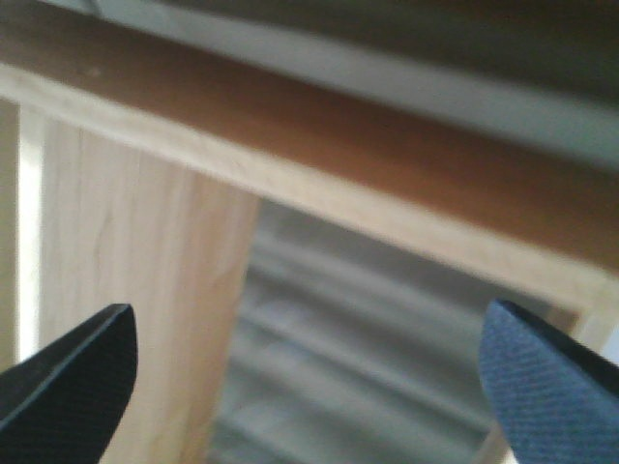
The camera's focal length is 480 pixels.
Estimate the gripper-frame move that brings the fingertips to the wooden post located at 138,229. Move 11.4 cm left, 5.6 cm down and 20.3 cm forward.
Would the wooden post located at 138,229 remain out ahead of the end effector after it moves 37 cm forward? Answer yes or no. No.
